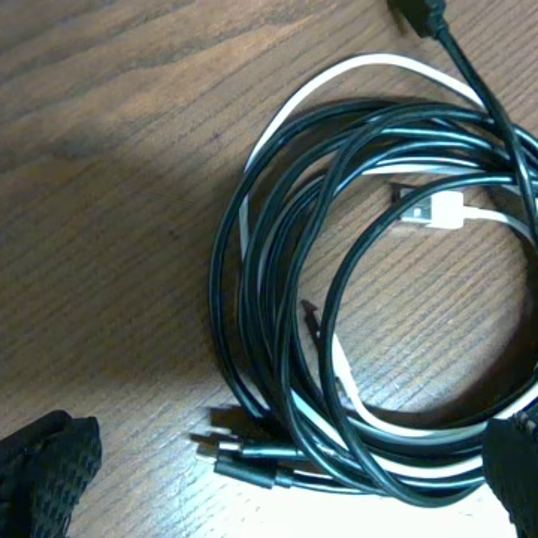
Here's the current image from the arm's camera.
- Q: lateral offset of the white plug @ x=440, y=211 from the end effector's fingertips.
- right: 5.5 cm
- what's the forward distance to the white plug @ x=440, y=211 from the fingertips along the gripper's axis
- approximately 10.4 cm
